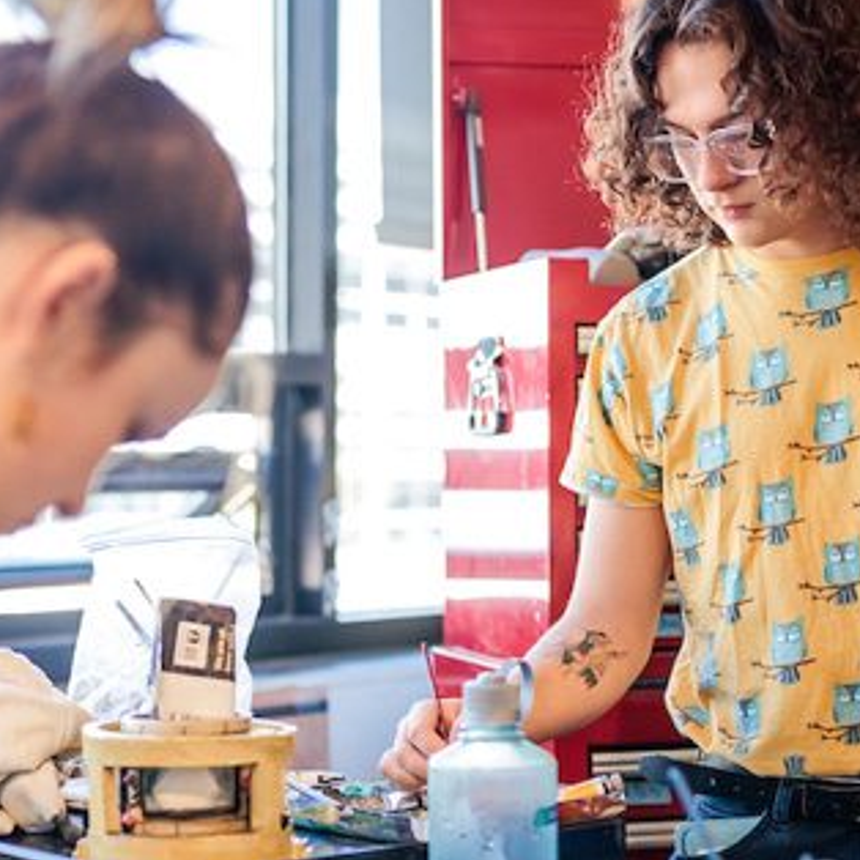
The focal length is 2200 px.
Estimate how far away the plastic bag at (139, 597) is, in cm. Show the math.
Opposite edges: (144, 523), (144, 715)
Physical size: about 22.5 cm
Size in pixels = 715 - 523 = 192 px
Distance from the camera = focal length * physical size / size in pixels = 2200 * 22.5 / 192 = 257.8 cm
